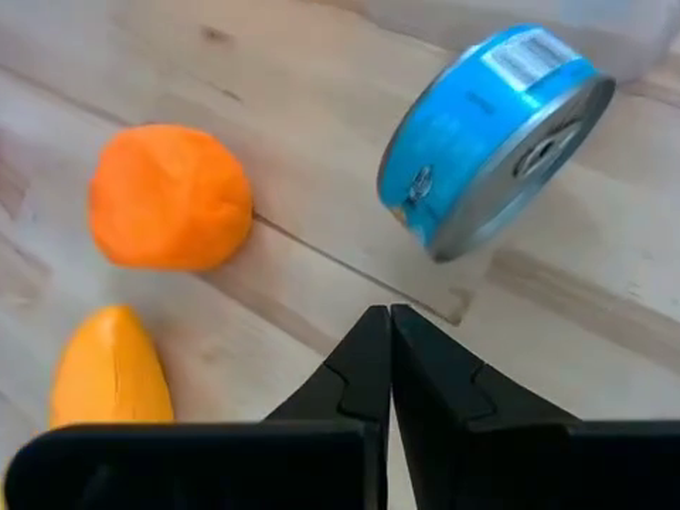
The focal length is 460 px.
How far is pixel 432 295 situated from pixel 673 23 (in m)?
0.156

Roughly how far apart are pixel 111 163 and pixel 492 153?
0.560ft

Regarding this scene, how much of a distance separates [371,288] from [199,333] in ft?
0.330

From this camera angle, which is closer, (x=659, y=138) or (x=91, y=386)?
(x=659, y=138)

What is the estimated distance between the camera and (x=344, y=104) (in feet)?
0.780

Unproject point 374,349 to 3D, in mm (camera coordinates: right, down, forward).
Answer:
(6, 16, 80)

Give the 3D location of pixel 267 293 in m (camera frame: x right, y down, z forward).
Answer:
(-0.038, 0.020, 0.242)

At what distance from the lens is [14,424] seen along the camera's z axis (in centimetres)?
29.1

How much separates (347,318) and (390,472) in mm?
73

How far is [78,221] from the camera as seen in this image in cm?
29.1

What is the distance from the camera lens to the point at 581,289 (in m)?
0.192

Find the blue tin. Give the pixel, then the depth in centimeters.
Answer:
(483,142), 13.0 centimeters

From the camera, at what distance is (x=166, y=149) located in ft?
0.679

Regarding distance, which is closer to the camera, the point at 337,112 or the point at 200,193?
the point at 200,193

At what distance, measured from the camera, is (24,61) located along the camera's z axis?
0.323 meters

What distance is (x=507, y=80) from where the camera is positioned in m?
0.130

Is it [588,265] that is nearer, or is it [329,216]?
[588,265]

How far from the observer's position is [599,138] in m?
0.195
